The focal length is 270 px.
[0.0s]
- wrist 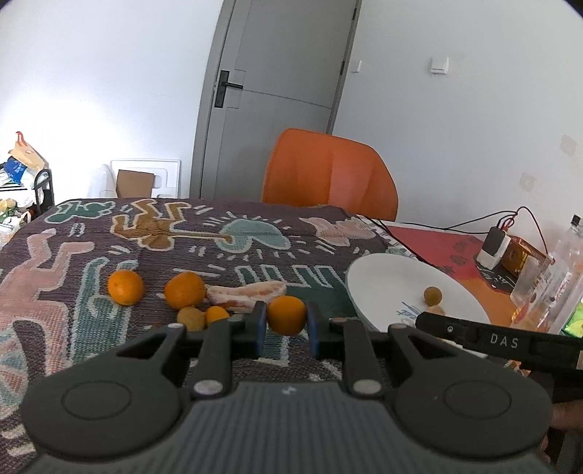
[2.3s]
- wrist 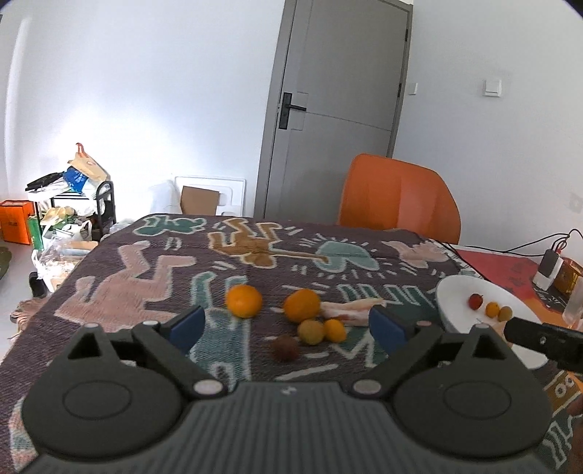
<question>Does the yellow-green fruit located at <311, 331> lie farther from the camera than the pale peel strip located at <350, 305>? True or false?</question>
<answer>False</answer>
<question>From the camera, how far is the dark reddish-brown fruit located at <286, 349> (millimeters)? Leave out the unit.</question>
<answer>235</answer>
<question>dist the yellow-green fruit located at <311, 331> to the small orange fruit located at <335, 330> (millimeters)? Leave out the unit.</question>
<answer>27</answer>
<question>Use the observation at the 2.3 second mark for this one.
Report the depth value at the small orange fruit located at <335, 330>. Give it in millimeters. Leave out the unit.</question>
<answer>263</answer>
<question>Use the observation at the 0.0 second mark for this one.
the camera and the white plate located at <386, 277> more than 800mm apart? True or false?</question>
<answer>False</answer>
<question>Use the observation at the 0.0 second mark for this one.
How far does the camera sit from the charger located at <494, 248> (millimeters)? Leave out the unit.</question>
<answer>537</answer>
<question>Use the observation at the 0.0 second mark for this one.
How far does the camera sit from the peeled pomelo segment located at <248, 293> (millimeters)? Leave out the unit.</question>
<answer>271</answer>
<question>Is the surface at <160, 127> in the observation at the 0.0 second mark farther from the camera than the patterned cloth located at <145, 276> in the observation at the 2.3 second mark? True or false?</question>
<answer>True</answer>
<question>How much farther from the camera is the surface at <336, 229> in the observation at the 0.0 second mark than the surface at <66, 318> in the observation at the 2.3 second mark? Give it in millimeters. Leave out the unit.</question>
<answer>287</answer>
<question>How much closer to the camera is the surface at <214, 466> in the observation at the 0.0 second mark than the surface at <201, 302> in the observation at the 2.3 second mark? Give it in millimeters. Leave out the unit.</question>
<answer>254</answer>
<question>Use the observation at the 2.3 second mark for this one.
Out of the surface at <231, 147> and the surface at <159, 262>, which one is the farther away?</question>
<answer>surface at <231, 147></answer>
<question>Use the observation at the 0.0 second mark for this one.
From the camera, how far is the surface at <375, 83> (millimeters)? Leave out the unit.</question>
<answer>1275</answer>
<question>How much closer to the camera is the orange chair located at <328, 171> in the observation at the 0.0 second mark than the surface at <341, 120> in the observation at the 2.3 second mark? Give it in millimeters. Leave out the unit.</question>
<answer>739</answer>
